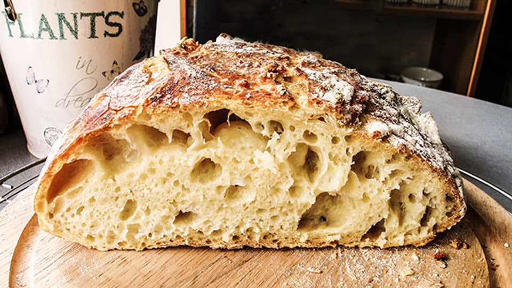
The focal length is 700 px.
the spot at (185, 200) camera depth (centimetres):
37.7
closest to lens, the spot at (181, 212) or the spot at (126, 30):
spot at (181, 212)
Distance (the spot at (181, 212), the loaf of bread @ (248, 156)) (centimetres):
5.3
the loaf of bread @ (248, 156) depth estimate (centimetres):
36.6
